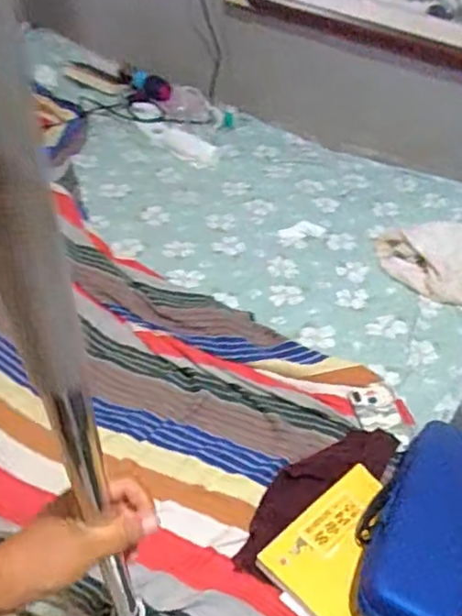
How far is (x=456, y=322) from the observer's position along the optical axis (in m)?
1.333

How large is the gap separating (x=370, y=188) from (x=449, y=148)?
289 millimetres

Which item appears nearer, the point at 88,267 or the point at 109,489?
the point at 109,489

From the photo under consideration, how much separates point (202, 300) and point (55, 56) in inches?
53.58

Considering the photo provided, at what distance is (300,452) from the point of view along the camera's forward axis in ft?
3.515

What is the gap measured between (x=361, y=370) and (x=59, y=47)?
5.517 feet

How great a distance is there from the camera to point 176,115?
205.4cm

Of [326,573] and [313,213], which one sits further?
[313,213]

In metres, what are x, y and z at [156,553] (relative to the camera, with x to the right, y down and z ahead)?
(-0.111, 0.371, 0.925)

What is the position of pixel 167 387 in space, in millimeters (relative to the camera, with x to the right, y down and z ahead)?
(-126, 159, 1222)

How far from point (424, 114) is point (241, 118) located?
620mm

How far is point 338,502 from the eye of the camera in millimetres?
939

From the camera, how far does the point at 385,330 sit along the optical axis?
4.325 ft

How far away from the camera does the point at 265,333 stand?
50.46 inches

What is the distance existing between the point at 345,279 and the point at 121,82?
119.1 cm

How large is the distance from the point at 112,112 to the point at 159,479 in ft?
4.756

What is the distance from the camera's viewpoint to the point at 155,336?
51.66 inches

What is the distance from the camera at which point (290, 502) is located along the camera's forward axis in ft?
3.150

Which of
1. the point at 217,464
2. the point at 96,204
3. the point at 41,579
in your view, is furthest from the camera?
the point at 96,204

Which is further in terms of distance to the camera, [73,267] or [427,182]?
[427,182]

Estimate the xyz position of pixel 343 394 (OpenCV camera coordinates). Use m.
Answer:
(0.222, 0.170, 1.166)

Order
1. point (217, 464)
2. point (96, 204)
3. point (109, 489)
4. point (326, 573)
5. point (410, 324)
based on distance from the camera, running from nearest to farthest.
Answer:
1. point (109, 489)
2. point (326, 573)
3. point (217, 464)
4. point (410, 324)
5. point (96, 204)

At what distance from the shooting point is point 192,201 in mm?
1708
